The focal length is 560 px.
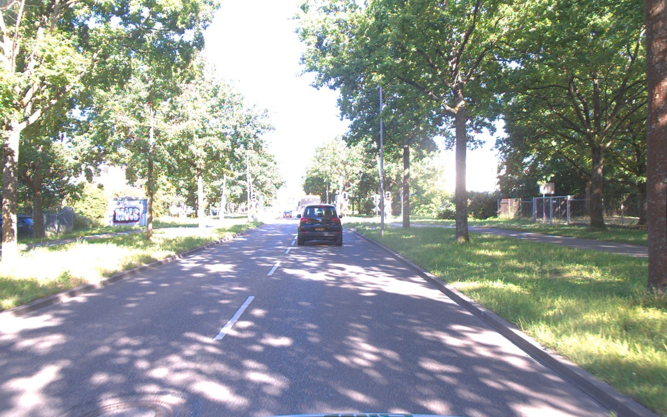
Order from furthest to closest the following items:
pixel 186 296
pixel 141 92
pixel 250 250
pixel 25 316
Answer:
pixel 141 92, pixel 250 250, pixel 186 296, pixel 25 316

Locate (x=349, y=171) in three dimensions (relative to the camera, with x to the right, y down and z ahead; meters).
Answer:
(1.40, -4.21, 73.58)

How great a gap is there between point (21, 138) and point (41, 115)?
2.32ft

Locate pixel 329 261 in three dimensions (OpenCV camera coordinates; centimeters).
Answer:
(-26, 153, 1611)

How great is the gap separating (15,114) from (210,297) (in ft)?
20.1

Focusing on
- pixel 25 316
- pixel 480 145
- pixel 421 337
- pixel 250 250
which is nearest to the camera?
pixel 421 337

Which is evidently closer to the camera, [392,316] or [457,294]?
[392,316]

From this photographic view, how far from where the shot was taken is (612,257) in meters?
13.6

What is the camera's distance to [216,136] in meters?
34.3

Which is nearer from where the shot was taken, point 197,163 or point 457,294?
point 457,294

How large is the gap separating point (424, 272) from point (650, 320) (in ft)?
21.3

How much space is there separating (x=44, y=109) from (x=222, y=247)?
10670mm

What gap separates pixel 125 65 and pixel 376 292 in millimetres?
9896

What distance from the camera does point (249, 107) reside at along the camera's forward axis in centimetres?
3445

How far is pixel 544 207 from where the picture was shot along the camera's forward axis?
145ft

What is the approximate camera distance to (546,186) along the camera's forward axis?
43564 millimetres

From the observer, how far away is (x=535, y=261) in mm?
14079

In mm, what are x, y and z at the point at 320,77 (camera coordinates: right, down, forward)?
(-576, -3820, 17581)

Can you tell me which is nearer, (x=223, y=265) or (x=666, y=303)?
(x=666, y=303)

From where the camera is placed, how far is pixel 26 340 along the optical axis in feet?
22.7

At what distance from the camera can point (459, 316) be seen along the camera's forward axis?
8106 mm

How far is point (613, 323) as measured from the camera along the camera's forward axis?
6.36m

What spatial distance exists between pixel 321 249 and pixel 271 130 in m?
18.2
